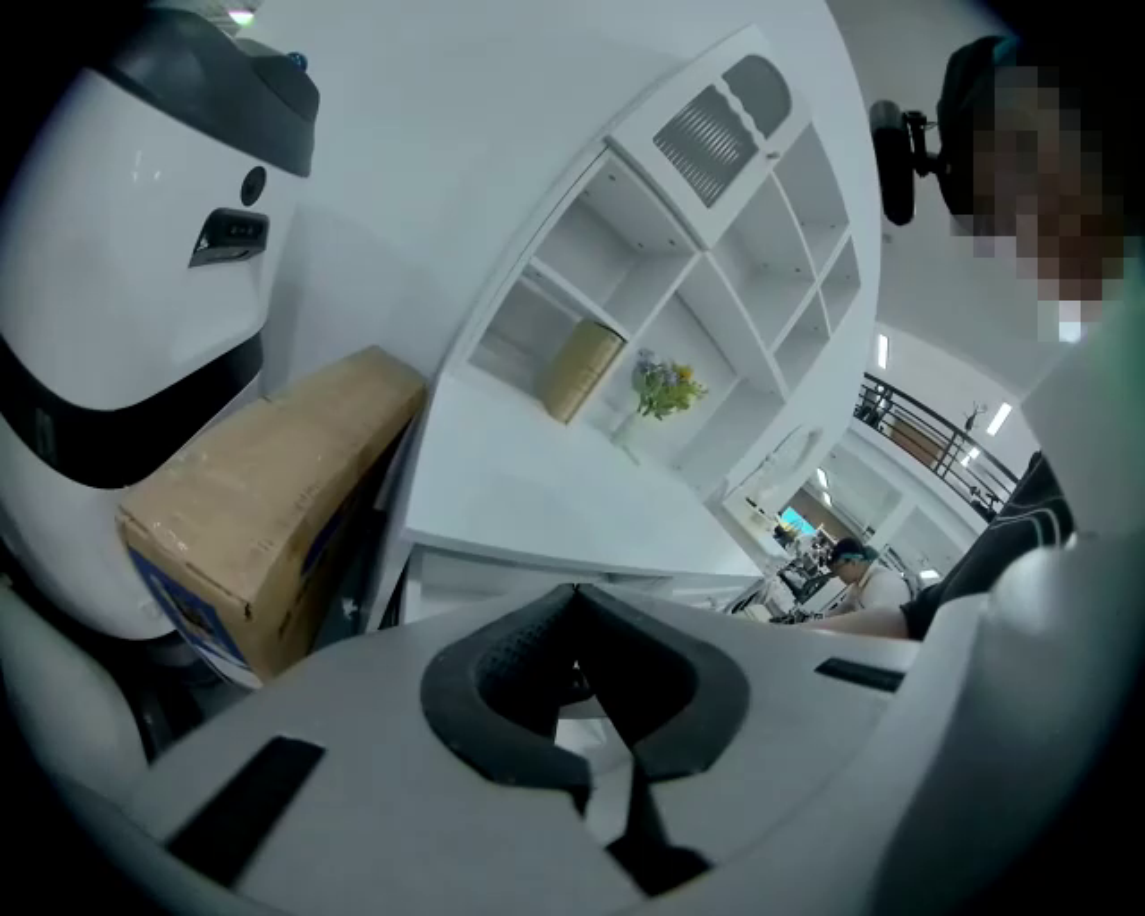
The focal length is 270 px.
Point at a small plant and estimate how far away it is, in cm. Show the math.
Location: (666, 387)
Edge pixels: (656, 417), (676, 363)
Apparent span = √((676 − 656)² + (417 − 363)²) = 58 px
Real span ≈ 17.8 cm
Distance from the camera = focal length × real span ÷ apparent span = 270 × 17.8 ÷ 58 = 82.9 cm
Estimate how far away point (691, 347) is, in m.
0.909
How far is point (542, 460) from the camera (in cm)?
43.0
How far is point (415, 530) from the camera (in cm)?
19.1
